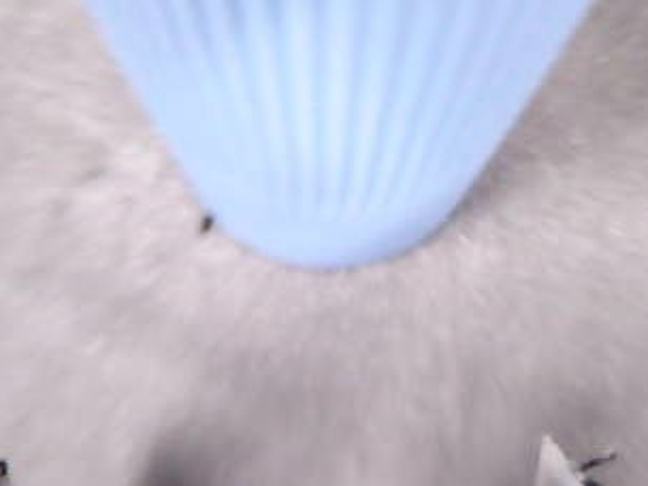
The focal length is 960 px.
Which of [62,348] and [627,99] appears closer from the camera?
[62,348]

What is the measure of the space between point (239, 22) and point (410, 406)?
9.4 cm

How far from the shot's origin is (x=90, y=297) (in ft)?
0.567

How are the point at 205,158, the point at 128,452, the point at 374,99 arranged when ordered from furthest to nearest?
the point at 128,452 → the point at 205,158 → the point at 374,99

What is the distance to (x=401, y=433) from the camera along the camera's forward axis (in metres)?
0.164

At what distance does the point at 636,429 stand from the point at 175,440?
79 millimetres

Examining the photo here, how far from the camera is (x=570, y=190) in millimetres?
182

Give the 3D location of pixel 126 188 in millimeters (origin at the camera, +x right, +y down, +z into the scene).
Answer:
(-37, -10, 181)

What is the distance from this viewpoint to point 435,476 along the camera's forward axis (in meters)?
0.161

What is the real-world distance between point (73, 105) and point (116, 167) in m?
0.016

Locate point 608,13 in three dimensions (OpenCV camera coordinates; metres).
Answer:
(0.056, -0.045, 0.197)

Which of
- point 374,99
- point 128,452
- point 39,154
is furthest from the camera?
point 39,154

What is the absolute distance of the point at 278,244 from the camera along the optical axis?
161 millimetres

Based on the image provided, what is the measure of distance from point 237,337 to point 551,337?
0.182ft

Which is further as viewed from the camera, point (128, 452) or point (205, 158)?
point (128, 452)

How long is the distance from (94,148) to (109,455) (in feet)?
0.196

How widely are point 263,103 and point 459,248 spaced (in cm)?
8.1

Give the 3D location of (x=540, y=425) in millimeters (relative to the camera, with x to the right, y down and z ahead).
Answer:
(37, 31, 165)

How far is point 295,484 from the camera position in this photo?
0.526 feet

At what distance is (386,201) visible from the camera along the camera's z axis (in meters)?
0.136

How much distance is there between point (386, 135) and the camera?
11.2 cm

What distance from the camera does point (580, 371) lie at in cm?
16.8
